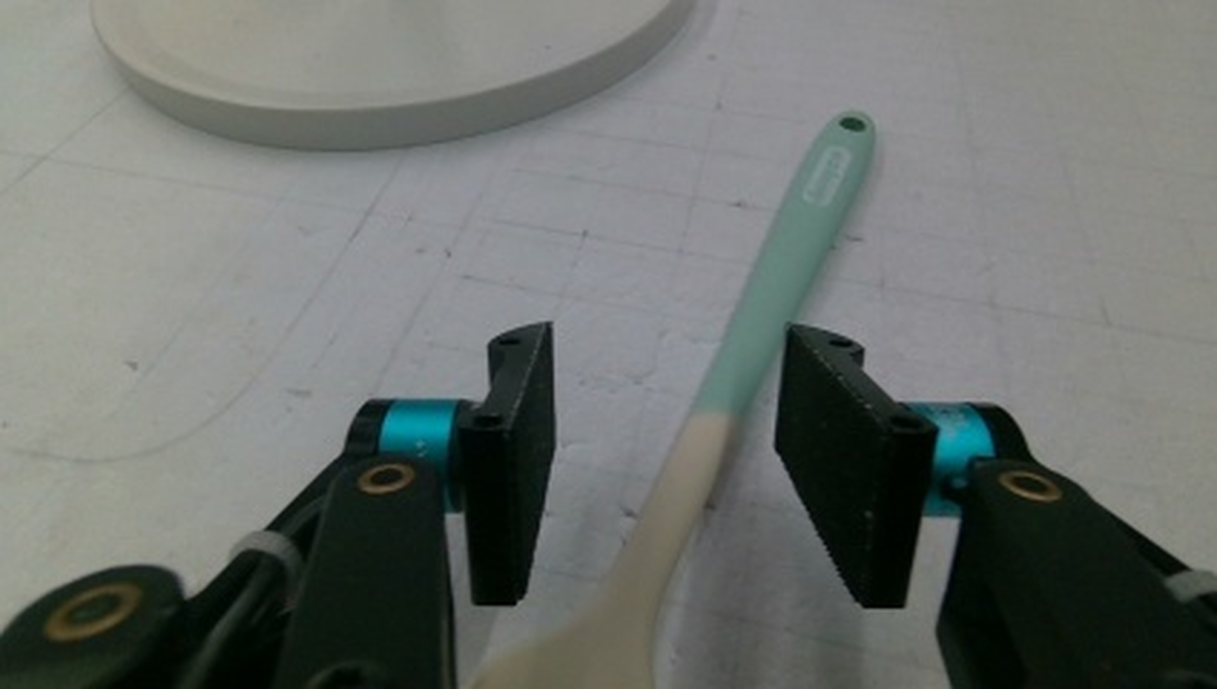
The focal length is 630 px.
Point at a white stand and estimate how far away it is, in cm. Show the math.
Pixel: (340, 76)
Opposite edges: (124, 74), (624, 74)
Apparent span = 624 - 124 = 500 px
Actual span ≈ 14.8 cm
Distance from the camera = focal length · actual span / apparent span = 630 · 14.8 / 500 = 18.6 cm
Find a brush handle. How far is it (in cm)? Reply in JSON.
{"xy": [830, 176], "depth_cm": 16.1}
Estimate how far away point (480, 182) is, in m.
0.167
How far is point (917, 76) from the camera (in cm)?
19.5
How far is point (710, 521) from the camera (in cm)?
11.3
